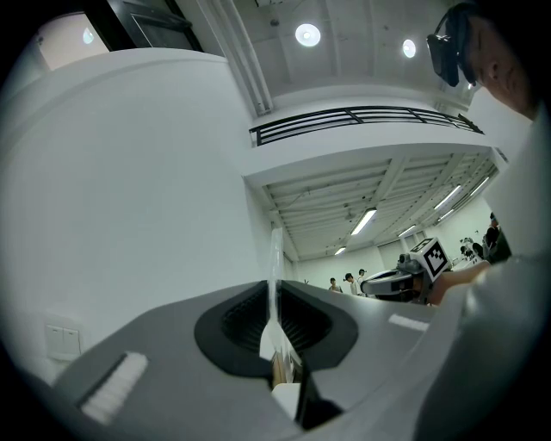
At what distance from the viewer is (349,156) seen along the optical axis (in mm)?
1083

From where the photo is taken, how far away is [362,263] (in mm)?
4697

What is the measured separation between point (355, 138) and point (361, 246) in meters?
5.363

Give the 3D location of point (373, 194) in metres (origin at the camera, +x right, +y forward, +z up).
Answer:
(1.858, 2.048, 0.475)

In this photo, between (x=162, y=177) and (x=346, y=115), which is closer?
(x=162, y=177)

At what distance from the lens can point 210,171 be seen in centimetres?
70.0

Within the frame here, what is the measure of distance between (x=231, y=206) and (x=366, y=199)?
2.471 m

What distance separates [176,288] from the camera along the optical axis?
0.352 metres

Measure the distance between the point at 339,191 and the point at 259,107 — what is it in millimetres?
2486

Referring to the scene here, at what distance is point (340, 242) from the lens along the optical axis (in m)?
4.495

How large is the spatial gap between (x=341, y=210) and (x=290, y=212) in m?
1.087

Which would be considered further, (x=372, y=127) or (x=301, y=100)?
(x=301, y=100)

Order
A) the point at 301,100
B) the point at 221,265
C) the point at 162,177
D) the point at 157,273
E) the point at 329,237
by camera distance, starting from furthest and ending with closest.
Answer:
the point at 329,237 > the point at 301,100 > the point at 221,265 > the point at 162,177 > the point at 157,273

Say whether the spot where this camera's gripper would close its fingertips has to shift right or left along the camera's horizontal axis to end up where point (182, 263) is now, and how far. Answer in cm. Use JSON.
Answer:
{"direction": "left", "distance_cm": 34.0}

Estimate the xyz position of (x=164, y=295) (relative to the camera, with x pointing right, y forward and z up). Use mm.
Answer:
(-338, 300, -236)

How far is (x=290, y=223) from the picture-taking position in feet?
9.203

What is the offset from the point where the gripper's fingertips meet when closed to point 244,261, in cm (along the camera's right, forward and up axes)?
(-21.9, 78.5, -24.7)

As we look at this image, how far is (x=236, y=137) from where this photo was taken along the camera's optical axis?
1238 millimetres

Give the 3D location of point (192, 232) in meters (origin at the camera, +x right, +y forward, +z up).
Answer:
(-0.338, 0.491, -0.056)

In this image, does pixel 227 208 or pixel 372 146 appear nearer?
pixel 227 208

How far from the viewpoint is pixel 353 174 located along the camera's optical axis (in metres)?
1.637

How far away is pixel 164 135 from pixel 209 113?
1.852 feet

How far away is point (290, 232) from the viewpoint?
319.9 centimetres

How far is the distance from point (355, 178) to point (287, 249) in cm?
275.8

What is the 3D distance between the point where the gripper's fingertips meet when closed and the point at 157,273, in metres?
0.423

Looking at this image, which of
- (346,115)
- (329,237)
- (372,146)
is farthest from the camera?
(329,237)

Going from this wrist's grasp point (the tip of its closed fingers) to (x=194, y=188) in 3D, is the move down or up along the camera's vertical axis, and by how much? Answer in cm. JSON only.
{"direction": "up", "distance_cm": 20.2}
